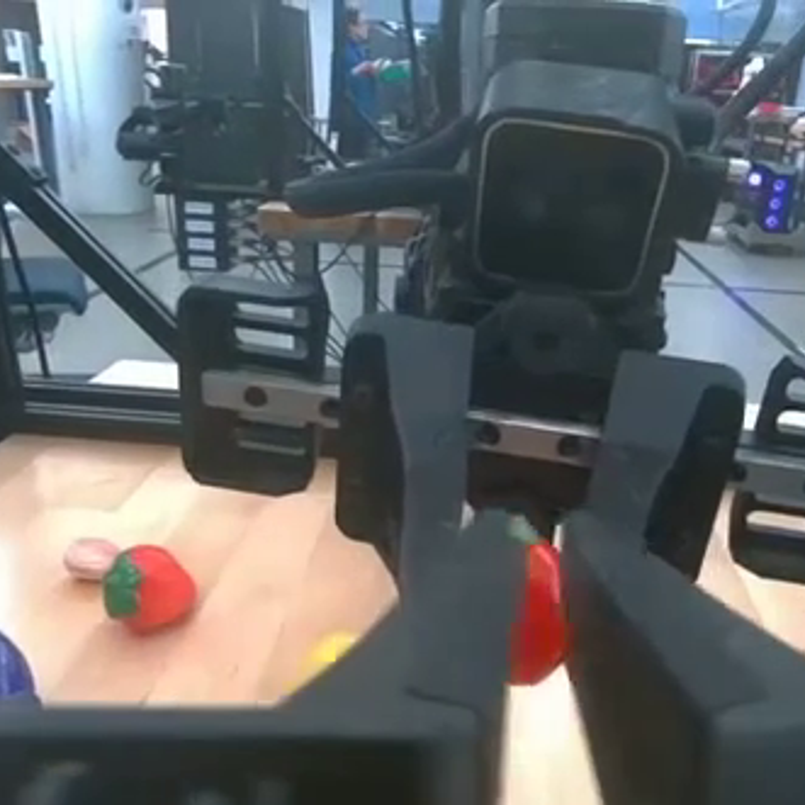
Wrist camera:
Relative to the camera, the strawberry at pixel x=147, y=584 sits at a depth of 15.8 inches.
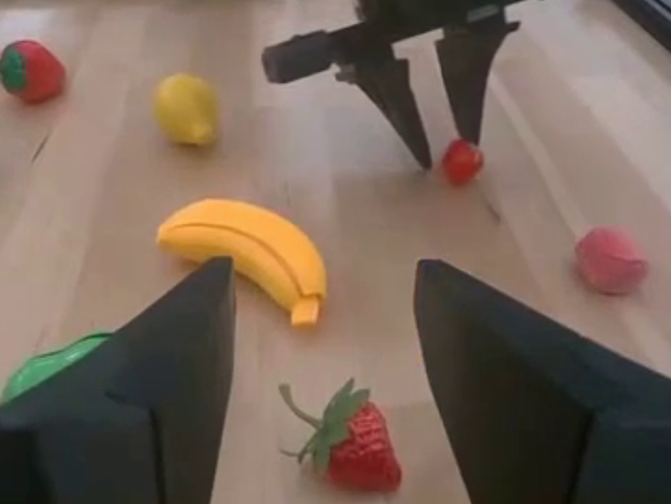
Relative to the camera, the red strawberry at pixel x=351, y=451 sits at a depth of 8.6 inches.
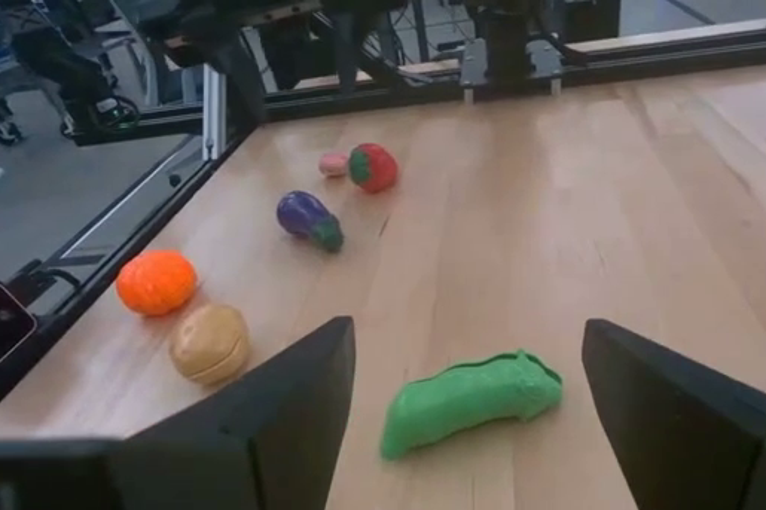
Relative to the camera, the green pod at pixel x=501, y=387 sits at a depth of 9.2 inches.
